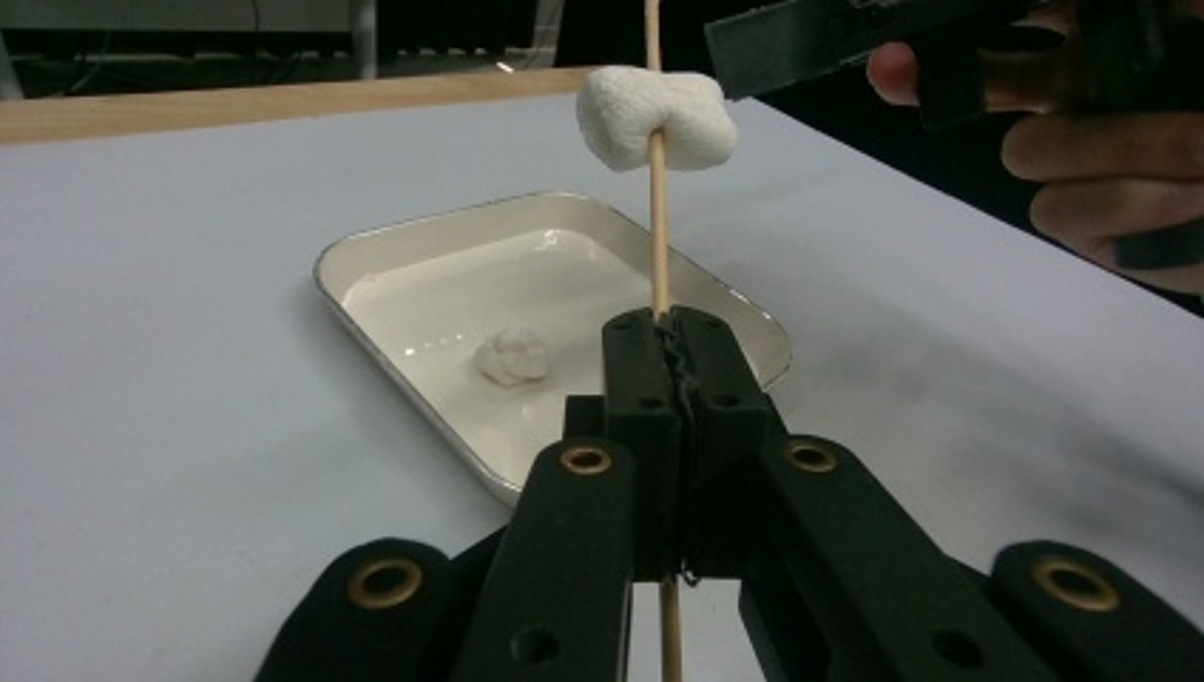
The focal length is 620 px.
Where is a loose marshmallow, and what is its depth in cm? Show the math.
Position in the image: (512, 353)
Endpoints: (475, 362), (545, 353)
Apparent size = √((545 - 475)² + (362 - 353)²) = 71 px
Physical size ≈ 2.6 cm
Depth = focal length · physical size / apparent size = 620 · 2.6 / 71 = 22.7 cm
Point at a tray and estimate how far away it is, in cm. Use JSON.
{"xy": [427, 237], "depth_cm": 26.9}
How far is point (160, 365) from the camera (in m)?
0.201
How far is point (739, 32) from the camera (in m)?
0.188
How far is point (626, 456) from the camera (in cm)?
7.1
